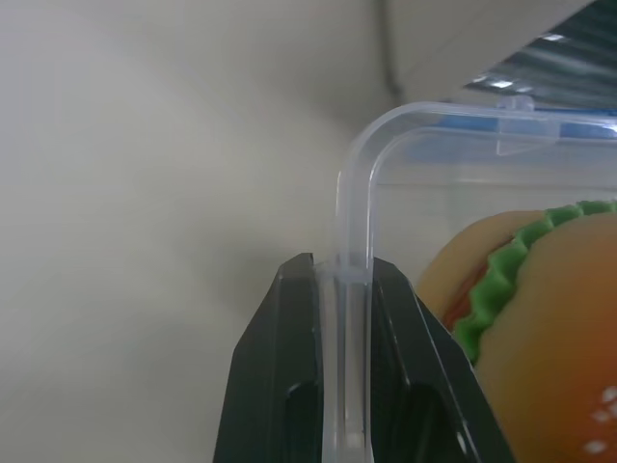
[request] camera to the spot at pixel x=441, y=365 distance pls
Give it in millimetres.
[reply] 61 millimetres
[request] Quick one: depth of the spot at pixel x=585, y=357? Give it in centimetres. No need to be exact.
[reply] 6 centimetres
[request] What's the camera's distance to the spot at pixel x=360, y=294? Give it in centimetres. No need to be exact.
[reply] 8 centimetres
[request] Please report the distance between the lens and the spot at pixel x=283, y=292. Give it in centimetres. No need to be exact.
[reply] 7 centimetres
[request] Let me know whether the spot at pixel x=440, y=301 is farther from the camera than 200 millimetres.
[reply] no
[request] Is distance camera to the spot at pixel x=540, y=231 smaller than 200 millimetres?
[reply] yes
